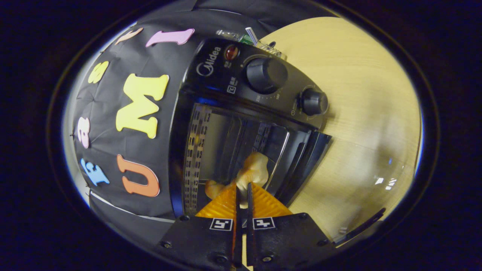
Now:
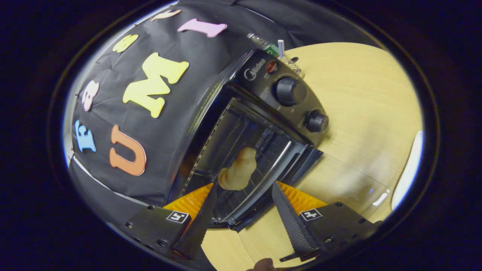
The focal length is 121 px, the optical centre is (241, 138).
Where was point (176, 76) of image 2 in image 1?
[160, 92]
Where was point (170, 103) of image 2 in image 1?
[163, 120]
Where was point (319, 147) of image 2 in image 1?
[325, 130]
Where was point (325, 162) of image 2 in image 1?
[335, 145]
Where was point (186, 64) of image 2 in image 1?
[166, 77]
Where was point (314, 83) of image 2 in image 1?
[300, 62]
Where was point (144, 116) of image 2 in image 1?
[143, 139]
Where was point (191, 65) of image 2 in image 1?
[171, 77]
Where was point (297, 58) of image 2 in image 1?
[274, 42]
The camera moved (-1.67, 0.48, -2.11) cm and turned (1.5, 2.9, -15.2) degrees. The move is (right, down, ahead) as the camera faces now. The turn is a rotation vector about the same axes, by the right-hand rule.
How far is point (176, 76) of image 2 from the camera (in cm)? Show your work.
Match in image 1: (160, 92)
Lens distortion: too large to triangulate
Depth by eye ≈ 46.3 cm
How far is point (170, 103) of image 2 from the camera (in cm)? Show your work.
Match in image 1: (163, 120)
Lens distortion: too large to triangulate
Depth by eye ≈ 49.7 cm
